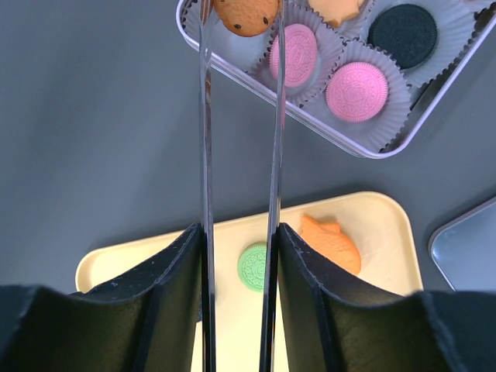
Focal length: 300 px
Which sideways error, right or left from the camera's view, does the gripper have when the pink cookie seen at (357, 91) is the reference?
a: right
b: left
b
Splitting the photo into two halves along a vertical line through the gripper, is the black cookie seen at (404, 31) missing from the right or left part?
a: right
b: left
b
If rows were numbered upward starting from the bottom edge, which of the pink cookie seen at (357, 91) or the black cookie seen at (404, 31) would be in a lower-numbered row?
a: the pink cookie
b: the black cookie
a
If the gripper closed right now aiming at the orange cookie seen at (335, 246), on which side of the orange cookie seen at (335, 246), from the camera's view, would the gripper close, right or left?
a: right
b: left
b
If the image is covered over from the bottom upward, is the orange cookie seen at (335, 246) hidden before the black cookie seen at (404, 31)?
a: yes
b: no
a
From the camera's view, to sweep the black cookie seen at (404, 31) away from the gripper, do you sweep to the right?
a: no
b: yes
b
